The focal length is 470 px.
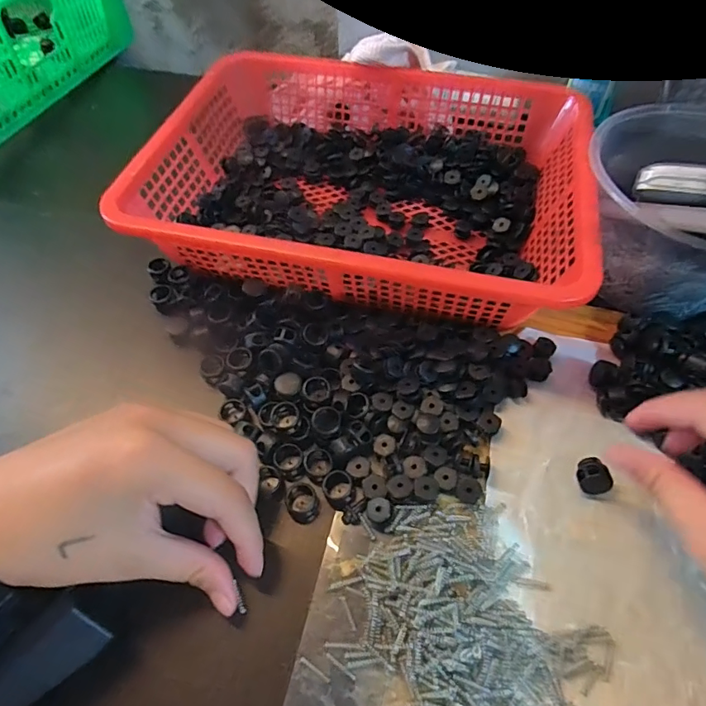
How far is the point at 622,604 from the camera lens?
230 millimetres

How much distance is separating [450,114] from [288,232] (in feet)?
0.57

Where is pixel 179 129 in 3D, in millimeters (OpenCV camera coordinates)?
(-127, -164, 346)

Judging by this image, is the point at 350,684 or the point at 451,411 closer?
the point at 350,684

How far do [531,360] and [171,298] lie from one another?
9.73 inches

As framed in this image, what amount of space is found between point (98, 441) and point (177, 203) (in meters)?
0.21

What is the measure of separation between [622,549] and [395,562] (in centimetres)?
11.7

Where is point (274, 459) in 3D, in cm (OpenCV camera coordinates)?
(-4.4, 6.0, 26.7)

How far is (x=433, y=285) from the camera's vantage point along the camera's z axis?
28.2 centimetres

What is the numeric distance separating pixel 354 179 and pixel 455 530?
282 mm

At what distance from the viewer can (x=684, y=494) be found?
0.664ft

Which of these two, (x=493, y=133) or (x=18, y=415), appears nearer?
(x=18, y=415)

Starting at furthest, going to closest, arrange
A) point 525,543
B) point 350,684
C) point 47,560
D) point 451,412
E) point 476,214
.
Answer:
point 476,214 → point 451,412 → point 525,543 → point 350,684 → point 47,560

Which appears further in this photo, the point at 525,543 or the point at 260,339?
the point at 260,339

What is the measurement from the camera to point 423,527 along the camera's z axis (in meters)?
0.25

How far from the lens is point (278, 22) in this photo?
57.2 cm

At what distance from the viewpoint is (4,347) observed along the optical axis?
0.33m

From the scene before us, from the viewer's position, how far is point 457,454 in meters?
0.26

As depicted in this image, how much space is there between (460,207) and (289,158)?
0.509 feet

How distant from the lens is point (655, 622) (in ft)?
0.74

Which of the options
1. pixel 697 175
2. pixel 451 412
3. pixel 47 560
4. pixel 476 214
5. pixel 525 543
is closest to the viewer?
pixel 47 560

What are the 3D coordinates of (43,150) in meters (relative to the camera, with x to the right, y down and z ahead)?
(-0.300, -0.196, 0.458)

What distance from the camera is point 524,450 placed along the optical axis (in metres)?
0.28
